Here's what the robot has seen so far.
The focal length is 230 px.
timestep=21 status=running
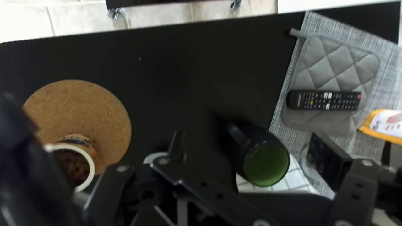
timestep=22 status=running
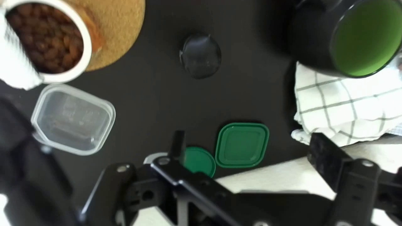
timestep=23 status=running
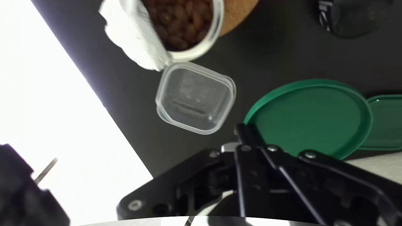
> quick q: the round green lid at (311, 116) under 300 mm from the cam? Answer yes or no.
yes
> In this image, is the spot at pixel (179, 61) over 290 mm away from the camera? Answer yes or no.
no
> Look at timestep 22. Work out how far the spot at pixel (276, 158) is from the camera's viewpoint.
439 mm
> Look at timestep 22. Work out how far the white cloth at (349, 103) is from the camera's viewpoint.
350 mm
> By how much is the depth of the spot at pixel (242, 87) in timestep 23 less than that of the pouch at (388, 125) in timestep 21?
194 mm
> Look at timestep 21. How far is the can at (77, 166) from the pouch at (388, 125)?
627 mm
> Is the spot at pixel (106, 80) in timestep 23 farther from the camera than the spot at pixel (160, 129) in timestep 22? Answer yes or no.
no
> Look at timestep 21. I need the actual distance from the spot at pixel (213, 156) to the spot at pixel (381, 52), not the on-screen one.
441 mm
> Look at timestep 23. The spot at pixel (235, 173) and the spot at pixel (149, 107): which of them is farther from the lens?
the spot at pixel (149, 107)
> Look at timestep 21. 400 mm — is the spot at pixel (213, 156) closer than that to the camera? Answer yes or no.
no
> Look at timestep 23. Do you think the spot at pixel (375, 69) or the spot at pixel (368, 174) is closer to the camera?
the spot at pixel (368, 174)
